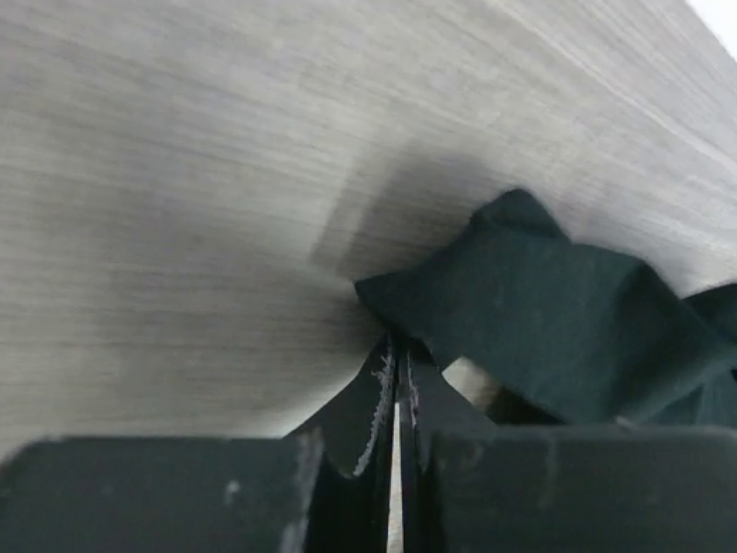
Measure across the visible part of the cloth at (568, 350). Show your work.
Physical size ≈ 5.5 cm
Edge pixels: (544, 410), (611, 251)
Apparent size = √((611 − 544)² + (410 − 251)²) = 173 px
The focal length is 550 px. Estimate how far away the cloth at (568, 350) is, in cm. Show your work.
Distance from the camera = focal length × physical size / apparent size = 550 × 5.5 / 173 = 17.5 cm
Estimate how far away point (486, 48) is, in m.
0.15
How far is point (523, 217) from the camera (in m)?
0.16
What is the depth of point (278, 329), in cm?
13.0
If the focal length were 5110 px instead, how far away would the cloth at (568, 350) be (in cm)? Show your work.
Distance from the camera = focal length × physical size / apparent size = 5110 × 5.5 / 173 = 162.5 cm
